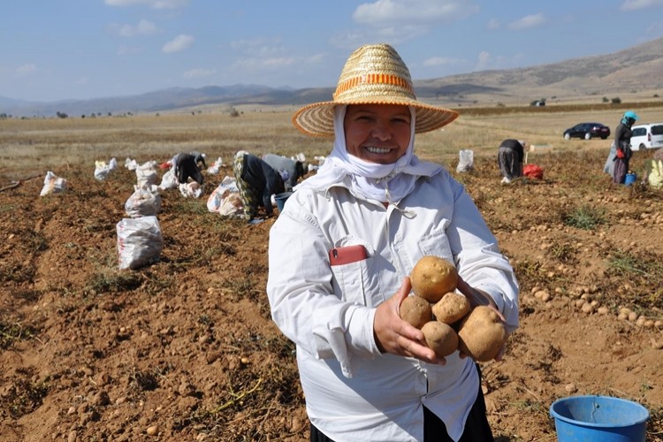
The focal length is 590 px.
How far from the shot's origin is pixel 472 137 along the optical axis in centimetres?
2680

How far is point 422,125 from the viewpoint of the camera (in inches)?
80.0

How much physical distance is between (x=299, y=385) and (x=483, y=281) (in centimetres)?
227

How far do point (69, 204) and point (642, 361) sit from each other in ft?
25.9

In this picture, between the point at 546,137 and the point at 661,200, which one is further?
the point at 546,137

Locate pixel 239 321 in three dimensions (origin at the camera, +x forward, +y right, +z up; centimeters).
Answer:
(446, -70, -76)

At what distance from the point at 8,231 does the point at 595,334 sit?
263 inches

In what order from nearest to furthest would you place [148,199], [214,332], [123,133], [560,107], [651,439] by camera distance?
[651,439]
[214,332]
[148,199]
[123,133]
[560,107]

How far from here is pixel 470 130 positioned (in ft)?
104

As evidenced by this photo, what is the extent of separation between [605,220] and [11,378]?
6064 mm

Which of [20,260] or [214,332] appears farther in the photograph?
[20,260]

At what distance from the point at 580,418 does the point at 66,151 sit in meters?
24.6

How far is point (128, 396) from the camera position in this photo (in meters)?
3.49

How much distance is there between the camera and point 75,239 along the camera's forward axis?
684 cm

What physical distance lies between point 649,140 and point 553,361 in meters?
16.7

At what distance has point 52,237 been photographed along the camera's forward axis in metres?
7.06

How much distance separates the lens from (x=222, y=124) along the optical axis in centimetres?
5406

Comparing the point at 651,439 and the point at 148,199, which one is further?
the point at 148,199

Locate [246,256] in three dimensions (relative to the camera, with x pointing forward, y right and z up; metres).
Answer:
(6.14, -0.89, -0.37)

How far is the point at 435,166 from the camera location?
1668 millimetres

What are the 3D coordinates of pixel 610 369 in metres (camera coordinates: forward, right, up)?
(3.72, 1.76, -0.94)

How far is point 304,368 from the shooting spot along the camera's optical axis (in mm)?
1647

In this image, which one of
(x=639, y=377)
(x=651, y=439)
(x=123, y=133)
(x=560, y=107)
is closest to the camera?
(x=651, y=439)
